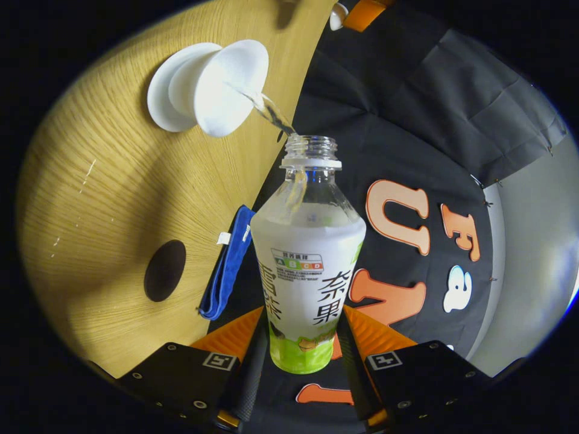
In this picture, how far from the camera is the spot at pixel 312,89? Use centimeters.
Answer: 62.7 centimeters
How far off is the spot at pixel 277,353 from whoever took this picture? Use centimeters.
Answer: 11.4 centimeters
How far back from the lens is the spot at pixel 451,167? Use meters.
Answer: 0.702 meters
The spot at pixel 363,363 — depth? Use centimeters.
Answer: 5.8 centimeters
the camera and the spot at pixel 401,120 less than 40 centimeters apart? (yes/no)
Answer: no
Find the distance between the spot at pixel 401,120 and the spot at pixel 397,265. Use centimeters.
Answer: 69.8 centimeters
